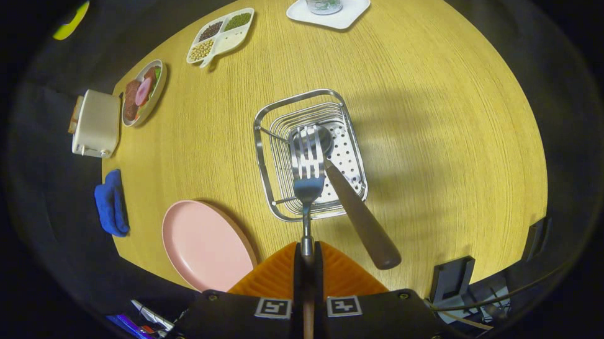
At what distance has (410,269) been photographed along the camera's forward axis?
198 millimetres

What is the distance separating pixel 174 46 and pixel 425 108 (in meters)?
0.674

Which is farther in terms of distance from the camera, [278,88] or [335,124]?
[278,88]

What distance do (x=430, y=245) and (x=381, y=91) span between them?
236mm

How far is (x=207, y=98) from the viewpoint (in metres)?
0.315

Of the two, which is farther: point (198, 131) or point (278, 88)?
point (198, 131)

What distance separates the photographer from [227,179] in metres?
0.281

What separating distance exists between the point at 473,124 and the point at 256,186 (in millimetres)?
315

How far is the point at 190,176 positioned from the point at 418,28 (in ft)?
1.635

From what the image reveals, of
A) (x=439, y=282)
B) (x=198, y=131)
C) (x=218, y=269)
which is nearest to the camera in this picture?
(x=439, y=282)

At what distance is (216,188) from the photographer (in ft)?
0.937

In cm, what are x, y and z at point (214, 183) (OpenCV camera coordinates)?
(-13.5, 2.6, 28.8)

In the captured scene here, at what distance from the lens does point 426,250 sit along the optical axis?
7.66 inches

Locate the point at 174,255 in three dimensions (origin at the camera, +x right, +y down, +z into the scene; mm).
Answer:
(-248, 194, 291)

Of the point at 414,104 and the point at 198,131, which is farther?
the point at 198,131

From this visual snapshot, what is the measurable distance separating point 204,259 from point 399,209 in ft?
1.045

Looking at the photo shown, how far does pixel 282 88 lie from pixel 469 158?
28.4 cm

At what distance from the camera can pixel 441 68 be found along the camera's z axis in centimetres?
20.1

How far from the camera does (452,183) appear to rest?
0.629 feet

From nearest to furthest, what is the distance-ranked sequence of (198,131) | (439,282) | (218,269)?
(439,282)
(218,269)
(198,131)

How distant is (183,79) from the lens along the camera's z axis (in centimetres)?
34.8

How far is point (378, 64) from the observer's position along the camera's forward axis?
23.1 cm

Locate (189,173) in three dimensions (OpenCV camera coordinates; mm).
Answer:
(-195, 11, 306)
